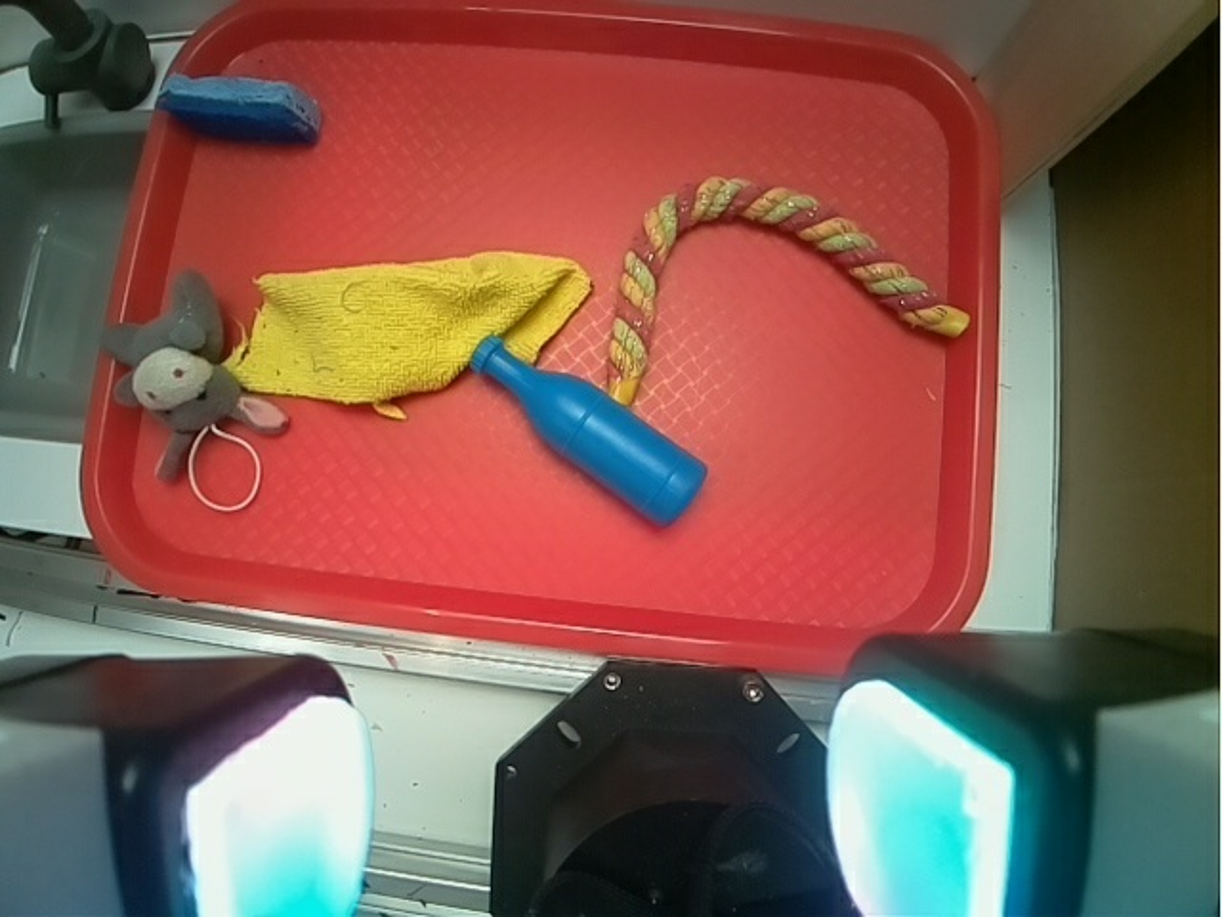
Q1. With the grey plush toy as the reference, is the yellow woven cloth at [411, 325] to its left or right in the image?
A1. Right.

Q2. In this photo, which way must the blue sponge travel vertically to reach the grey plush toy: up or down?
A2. Down.

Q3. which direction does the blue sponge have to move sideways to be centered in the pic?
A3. Right.

